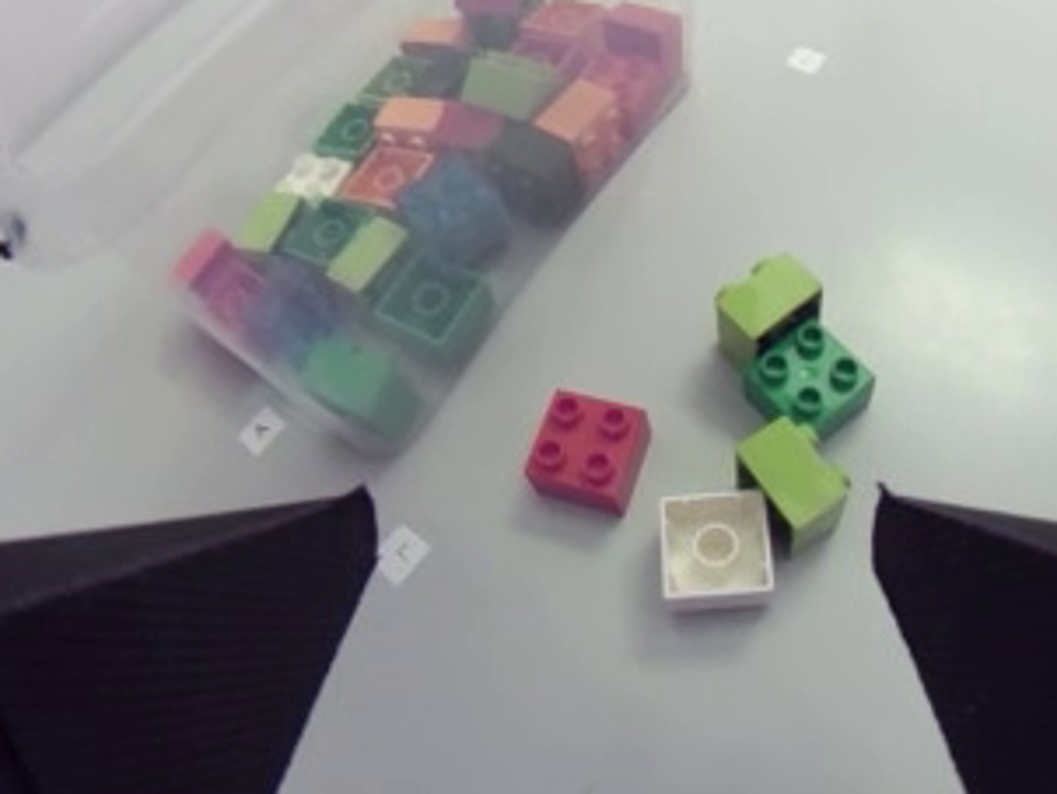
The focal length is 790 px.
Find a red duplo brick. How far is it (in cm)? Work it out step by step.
Pixel: (589, 452)
Endpoints: (538, 435), (639, 465)
Span in pixels = sqrt((639 - 538)**2 + (465 - 435)**2) = 105 px
True span ~ 3.3 cm
Distance from the camera = focal length * true span / span in pixels = 790 * 3.3 / 105 = 24.8 cm
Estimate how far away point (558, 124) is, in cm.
27.5
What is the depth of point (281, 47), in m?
0.141
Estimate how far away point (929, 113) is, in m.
0.332
